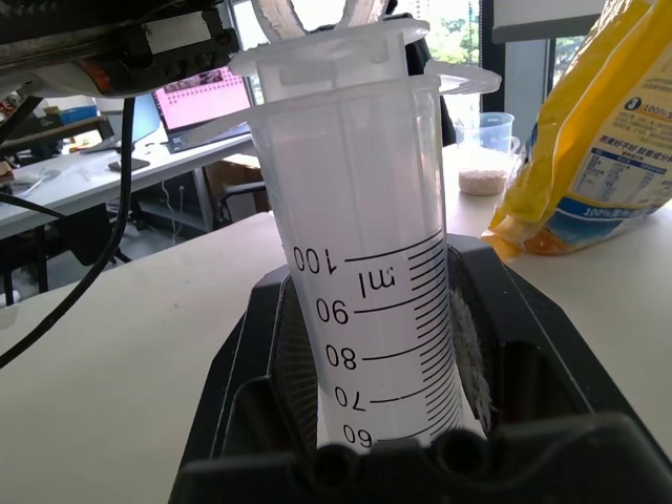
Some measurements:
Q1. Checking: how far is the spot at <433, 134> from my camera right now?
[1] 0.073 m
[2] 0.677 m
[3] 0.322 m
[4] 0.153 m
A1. 1

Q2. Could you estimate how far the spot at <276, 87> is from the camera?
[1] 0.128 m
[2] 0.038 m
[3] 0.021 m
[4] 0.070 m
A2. 4

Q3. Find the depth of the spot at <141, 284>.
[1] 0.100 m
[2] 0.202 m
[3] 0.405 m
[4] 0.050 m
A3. 3

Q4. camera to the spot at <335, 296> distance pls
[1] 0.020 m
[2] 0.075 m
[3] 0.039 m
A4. 2

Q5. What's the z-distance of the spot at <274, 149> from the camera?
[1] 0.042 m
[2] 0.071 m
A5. 2

